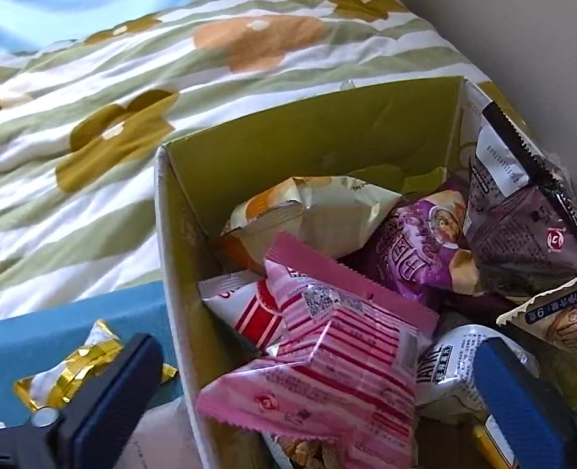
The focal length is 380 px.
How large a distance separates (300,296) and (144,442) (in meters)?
0.161

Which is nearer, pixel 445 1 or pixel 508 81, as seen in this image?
pixel 508 81

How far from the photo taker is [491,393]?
91 millimetres

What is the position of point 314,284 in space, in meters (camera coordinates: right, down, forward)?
(0.014, 0.026, 0.199)

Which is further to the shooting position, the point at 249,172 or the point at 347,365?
the point at 249,172

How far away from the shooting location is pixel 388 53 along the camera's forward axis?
0.758 m

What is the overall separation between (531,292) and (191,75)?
0.743 m

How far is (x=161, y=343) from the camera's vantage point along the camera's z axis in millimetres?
297

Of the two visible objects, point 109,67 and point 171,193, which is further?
point 109,67

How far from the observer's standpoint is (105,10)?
1031mm

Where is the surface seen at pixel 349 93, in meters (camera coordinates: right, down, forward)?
(0.043, -0.102, 0.257)

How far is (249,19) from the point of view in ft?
2.563

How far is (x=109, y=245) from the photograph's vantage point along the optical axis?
531mm

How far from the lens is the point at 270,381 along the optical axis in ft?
0.501

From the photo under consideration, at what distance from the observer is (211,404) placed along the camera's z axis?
14.8cm

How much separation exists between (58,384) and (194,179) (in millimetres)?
175

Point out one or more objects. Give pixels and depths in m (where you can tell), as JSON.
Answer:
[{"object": "white packet", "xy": [149, 458], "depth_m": 0.218}, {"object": "floral bed", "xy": [74, 103], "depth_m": 0.711}, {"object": "dark bag", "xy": [522, 218], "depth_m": 0.172}, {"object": "purple bag", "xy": [412, 250], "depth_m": 0.231}, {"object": "gold packet", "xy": [74, 379]}, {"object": "pink snack bag", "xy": [332, 366], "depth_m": 0.162}]

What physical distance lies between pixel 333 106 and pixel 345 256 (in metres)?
0.109
